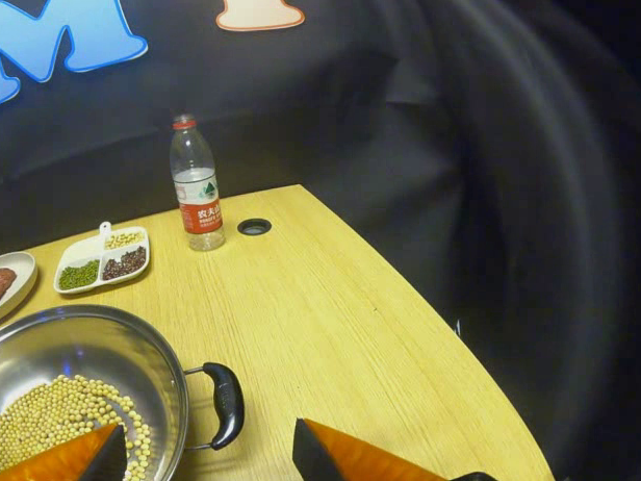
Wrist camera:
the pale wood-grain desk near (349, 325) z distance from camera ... 35.6 cm
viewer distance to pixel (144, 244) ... 46.8 cm
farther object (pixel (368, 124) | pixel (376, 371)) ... pixel (368, 124)
